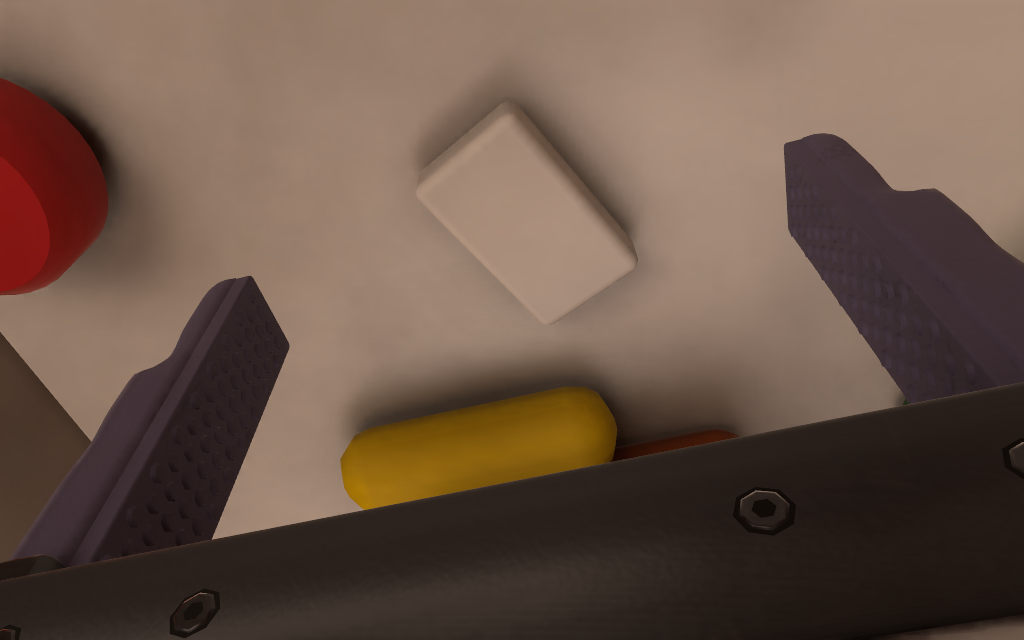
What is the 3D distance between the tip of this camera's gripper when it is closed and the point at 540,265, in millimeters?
39

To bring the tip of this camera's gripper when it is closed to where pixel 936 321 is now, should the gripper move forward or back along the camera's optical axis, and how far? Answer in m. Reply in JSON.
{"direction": "back", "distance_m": 0.062}

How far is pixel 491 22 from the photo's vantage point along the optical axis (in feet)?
0.556

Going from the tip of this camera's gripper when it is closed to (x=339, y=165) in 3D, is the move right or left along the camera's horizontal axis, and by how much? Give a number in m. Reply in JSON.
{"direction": "left", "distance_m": 0.046}

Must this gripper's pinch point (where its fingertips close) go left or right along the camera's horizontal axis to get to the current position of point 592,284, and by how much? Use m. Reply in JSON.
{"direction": "right", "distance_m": 0.021}

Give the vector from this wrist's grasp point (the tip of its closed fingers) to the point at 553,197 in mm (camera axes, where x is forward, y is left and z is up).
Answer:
(28, -10, 16)

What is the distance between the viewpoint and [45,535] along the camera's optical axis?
3.91 inches

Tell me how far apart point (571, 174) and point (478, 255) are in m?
0.032

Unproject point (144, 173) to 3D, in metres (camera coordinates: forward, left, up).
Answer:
(0.190, 0.097, 0.039)

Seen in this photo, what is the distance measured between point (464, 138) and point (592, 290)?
5.3 centimetres

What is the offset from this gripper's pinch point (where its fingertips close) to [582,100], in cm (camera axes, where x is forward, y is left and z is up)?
(2.8, -1.7, 4.1)

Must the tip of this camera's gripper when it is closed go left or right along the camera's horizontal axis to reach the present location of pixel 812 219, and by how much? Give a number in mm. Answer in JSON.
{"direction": "right", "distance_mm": 54}

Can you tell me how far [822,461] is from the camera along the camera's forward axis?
6.0cm

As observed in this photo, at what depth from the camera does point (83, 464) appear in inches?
4.38

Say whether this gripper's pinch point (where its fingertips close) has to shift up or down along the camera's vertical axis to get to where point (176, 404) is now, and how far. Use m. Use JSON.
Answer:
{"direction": "down", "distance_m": 0.028}

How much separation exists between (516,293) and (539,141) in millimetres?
42

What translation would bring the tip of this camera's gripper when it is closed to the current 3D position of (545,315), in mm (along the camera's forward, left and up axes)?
(48, -8, -13)

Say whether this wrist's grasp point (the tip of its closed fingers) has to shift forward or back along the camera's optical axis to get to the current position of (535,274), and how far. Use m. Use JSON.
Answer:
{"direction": "forward", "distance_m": 0.040}

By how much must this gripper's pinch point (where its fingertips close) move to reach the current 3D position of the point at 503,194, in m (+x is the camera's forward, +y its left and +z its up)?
(0.027, 0.003, 0.017)

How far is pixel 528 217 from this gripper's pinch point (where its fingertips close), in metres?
0.033
